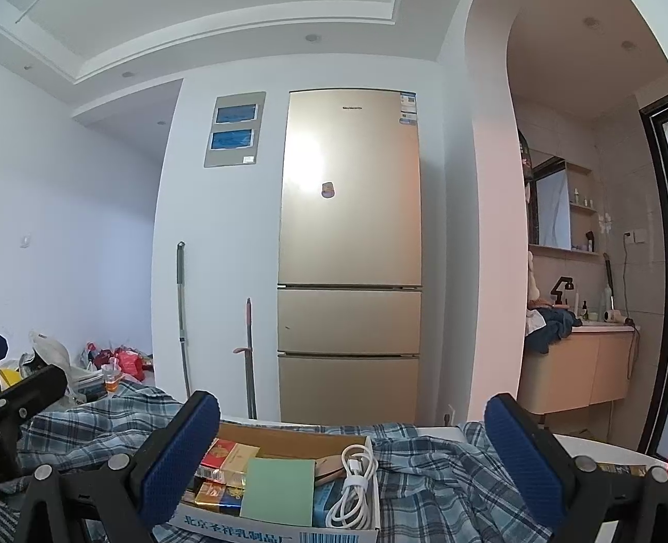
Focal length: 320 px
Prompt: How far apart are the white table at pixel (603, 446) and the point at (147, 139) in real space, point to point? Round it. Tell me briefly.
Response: ~13 feet

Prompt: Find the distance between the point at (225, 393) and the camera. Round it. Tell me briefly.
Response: Roughly 5 feet.

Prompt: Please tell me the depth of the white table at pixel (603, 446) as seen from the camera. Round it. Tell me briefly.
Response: Estimated at 1 foot.

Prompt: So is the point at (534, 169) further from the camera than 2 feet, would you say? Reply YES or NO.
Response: YES

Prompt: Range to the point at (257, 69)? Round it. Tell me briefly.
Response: Approximately 6 feet.

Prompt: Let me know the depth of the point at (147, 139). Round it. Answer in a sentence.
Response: It's about 9 feet away.

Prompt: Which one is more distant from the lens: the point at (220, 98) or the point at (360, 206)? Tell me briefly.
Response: Looks like the point at (220, 98).

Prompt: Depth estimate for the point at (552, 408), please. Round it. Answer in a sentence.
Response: The depth is 4 feet.

